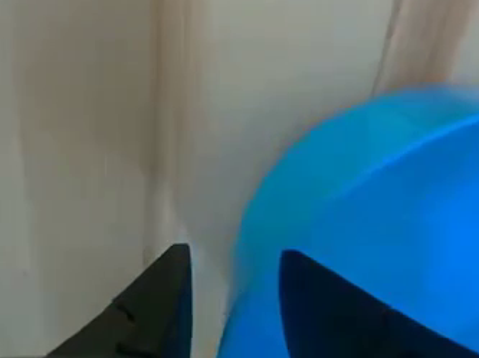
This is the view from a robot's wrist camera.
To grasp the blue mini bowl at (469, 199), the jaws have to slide right.
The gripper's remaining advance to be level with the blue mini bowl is 26 mm.
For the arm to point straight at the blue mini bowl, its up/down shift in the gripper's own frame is 7 mm up.
